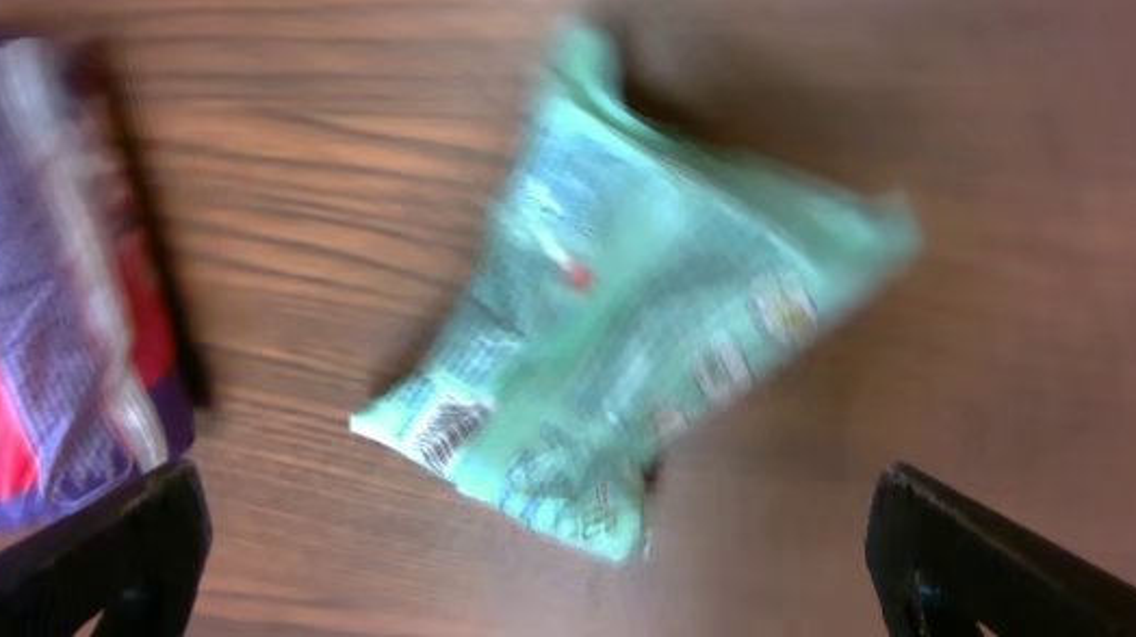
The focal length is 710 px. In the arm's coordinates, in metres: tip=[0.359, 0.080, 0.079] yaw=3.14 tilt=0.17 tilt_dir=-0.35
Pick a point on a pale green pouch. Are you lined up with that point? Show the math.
Pale green pouch: pixel (681, 258)
Going straight down, the gripper lands at: (579, 306)
Gap right in the image ≈ 0.020 m
Gap up in the image ≈ 0.014 m
Image right, in the arm's axes = (cos(yaw), sin(yaw)) = (cos(3.14), sin(3.14)) = (-1.000, 0.002)
Image up, in the arm's axes = (-sin(yaw), cos(yaw)) = (-0.002, -1.000)
Move = gap right * image right + gap up * image up = 0.020 * (-1.000, 0.002) + 0.014 * (-0.002, -1.000) = (-0.020, -0.014) m
Goal = tip + move = (0.359, 0.080) + (-0.020, -0.014) = (0.339, 0.066) m
Distance to move = sqrt((-0.020)^2 + (-0.014)^2) = 0.024 m
Lined up (within 0.02 m)? 0.024 >= 0.02, so no
